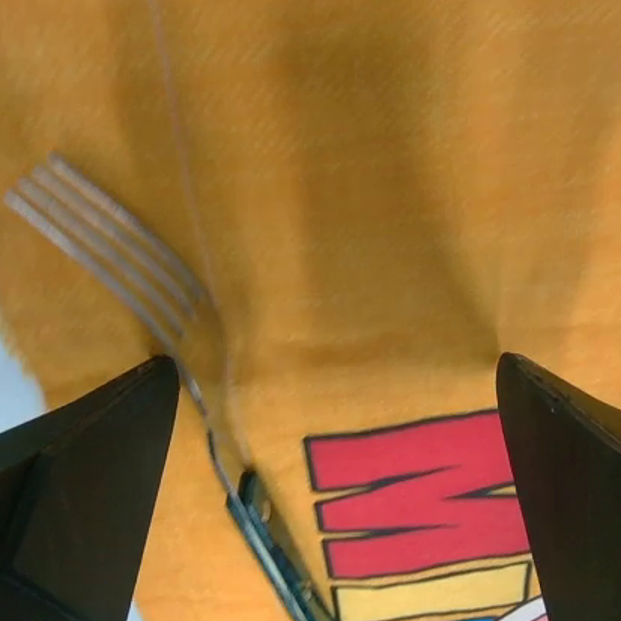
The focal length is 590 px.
**Question:** left or right for the fork
**Answer:** left

**Question:** how far in front of the tool tip is the fork, along the approach
Round it. Spell it out.
**Answer:** one centimetre

